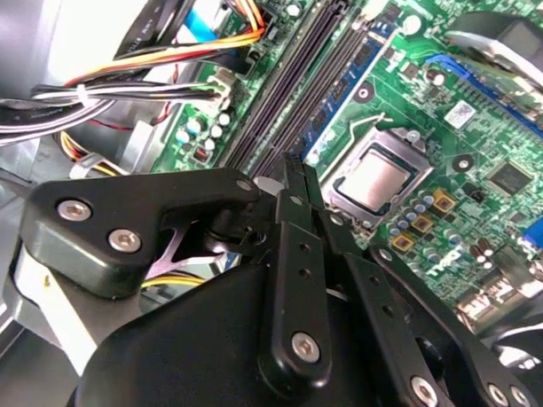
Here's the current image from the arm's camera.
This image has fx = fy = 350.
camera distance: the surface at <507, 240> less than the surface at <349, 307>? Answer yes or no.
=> no
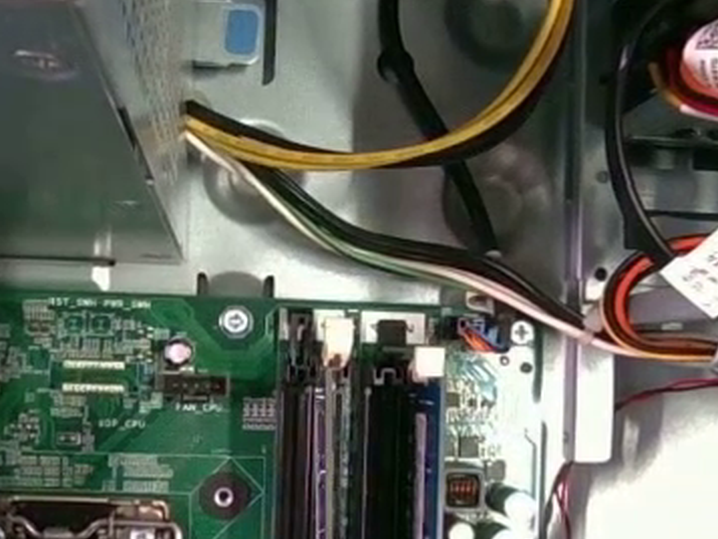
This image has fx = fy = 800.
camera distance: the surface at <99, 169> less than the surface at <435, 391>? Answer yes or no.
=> yes
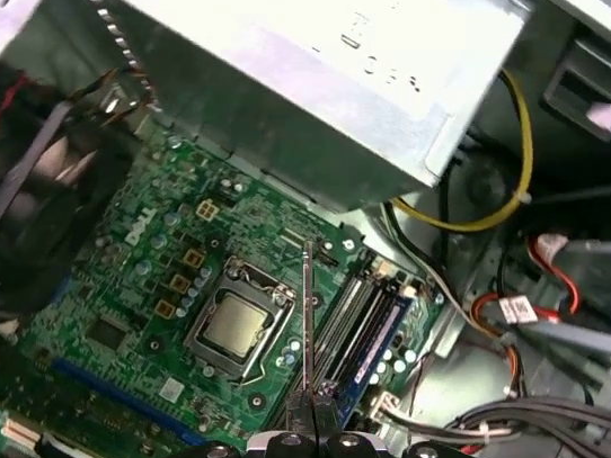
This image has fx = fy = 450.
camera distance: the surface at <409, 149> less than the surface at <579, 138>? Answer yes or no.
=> yes
